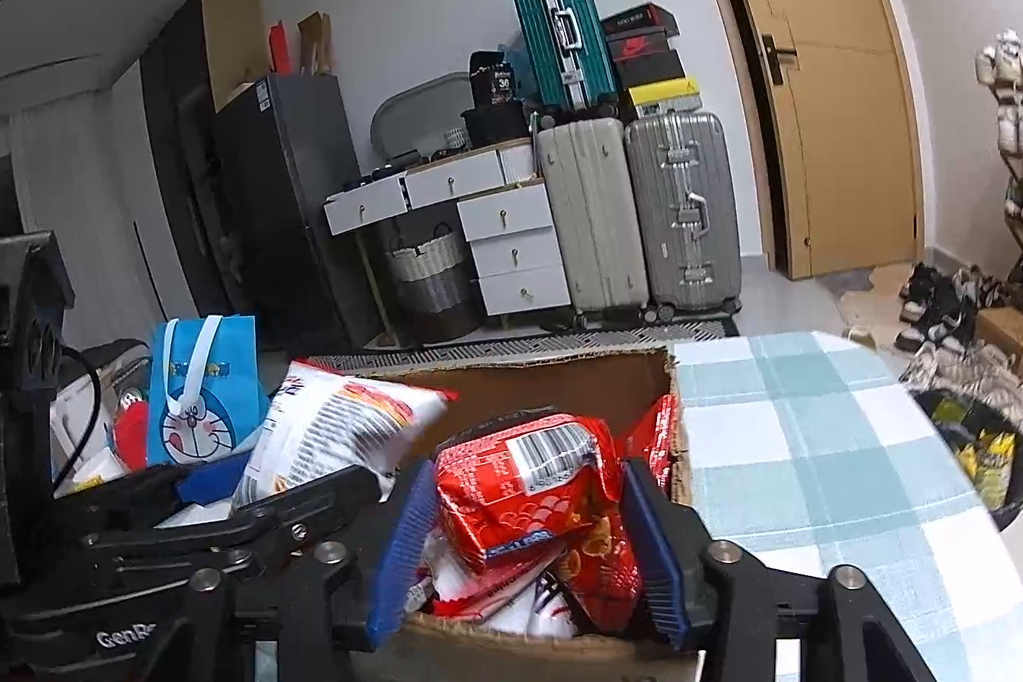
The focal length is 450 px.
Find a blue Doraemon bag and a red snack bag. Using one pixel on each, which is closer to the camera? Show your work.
Blue Doraemon bag: pixel (206, 401), depth ~ 54.8 cm
Red snack bag: pixel (515, 489), depth ~ 13.6 cm
Depths: 13.6 < 54.8
Answer: red snack bag
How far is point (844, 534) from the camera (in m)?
0.210
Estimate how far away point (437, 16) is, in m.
2.146
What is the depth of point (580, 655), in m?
0.098
